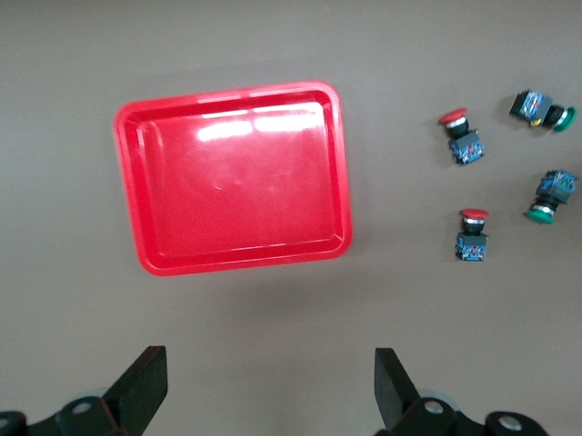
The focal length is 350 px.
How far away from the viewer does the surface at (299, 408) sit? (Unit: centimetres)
60.5 centimetres
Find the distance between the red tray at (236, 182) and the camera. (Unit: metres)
0.548 metres
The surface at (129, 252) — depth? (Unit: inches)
22.3 inches
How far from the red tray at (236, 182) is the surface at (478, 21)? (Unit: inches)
16.9 inches
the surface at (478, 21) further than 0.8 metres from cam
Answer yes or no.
no
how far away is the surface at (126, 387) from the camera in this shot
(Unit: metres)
0.116 metres
